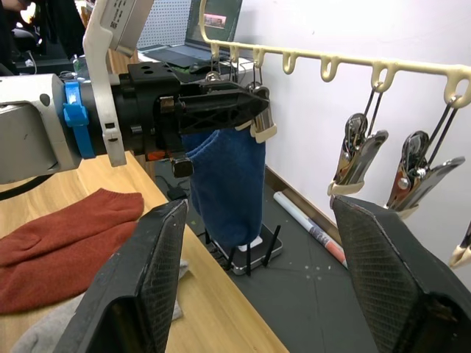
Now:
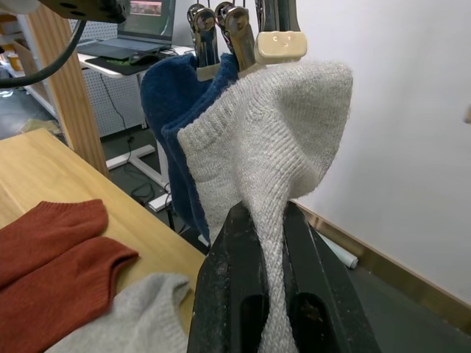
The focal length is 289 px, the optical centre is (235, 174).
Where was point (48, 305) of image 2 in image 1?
[93, 262]
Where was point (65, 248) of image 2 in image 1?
[110, 225]
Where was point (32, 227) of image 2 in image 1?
[91, 207]
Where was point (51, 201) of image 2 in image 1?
[107, 189]
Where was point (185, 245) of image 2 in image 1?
[194, 239]
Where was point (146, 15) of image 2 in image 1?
[212, 27]
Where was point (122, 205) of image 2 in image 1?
[155, 200]
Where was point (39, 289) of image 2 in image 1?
[89, 251]
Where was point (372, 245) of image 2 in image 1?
hidden
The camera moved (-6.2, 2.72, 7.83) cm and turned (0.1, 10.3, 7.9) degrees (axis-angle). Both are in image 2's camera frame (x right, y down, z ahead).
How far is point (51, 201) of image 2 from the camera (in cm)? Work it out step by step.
In image 1: (107, 189)
Lens distortion: small
With the camera's turn undone = (107, 189) rotated by (-0.1, -10.3, -7.9) degrees = (43, 214)
Disparity in y = 214 − 201 = 13 px
Pixels from centre = 214 − 174 = 40 px
Depth = (focal length × move down − pixels from centre × move ahead) ÷ disparity = (289 × 2.72 − 40 × 7.83) ÷ 13 = (786.08 − 313.2) ÷ 13 = 472.88 ÷ 13 = 36.4 cm
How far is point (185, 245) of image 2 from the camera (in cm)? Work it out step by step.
In image 1: (194, 239)
Lens distortion: small
With the camera's turn undone = (194, 239) rotated by (-0.1, -10.3, -7.9) degrees = (149, 251)
Disparity in x = 149 − 185 = -36 px
Pixels from centre = 149 − 235 = -86 px
Depth = (focal length × move right − pixels from centre × move ahead) ÷ disparity = (289 × (-6.2) − (-86) × 7.83) ÷ (-36) = (-1791.8 − (-673.38)) ÷ (-36) = -1118.42 ÷ (-36) = 31.1 cm
